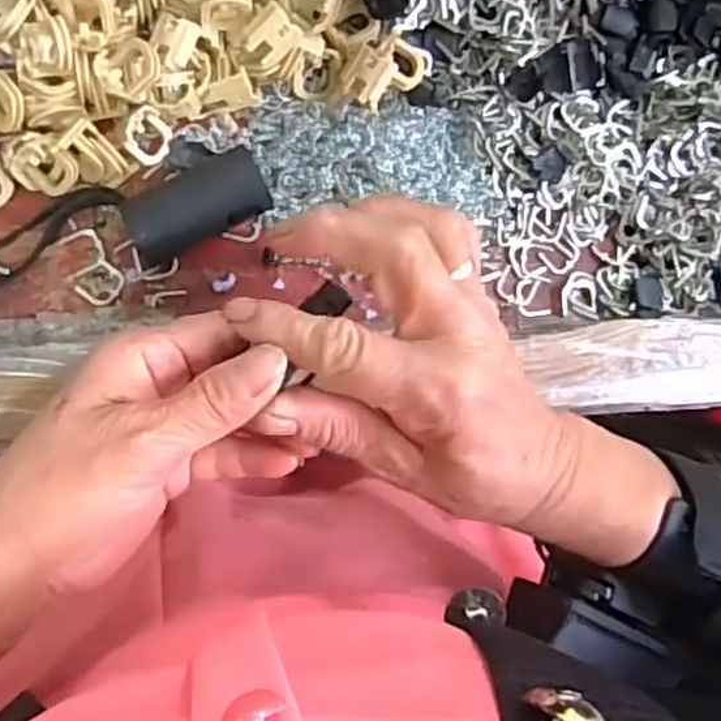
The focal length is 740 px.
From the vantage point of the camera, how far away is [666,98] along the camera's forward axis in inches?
14.71

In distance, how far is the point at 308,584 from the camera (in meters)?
0.302

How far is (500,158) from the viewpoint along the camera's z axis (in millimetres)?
359

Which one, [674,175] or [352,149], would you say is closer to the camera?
[352,149]

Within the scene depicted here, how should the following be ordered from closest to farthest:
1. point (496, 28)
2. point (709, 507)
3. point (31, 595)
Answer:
point (31, 595)
point (709, 507)
point (496, 28)

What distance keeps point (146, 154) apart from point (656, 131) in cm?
24.7

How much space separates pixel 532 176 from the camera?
0.363m

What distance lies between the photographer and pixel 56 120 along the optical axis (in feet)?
1.022

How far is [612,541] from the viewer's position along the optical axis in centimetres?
27.3

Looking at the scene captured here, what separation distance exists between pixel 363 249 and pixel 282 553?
148mm

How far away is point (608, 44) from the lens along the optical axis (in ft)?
1.215

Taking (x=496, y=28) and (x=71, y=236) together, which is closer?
(x=71, y=236)

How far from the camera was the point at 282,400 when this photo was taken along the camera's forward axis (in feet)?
0.782

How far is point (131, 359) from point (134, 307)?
0.336ft

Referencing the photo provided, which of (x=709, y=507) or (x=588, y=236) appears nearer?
(x=709, y=507)

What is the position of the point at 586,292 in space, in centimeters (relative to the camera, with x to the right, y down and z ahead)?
(11.2, -3.5, 38.1)

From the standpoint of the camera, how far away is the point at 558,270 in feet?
1.241

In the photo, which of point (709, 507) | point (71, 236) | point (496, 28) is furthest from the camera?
point (496, 28)

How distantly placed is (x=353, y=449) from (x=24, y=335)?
6.46 inches

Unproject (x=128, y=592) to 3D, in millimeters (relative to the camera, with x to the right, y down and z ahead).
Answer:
(-95, 94, 300)

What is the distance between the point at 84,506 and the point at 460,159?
9.21 inches

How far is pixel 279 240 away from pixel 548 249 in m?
0.192

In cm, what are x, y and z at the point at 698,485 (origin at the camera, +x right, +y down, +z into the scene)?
(12.1, 4.4, 28.4)
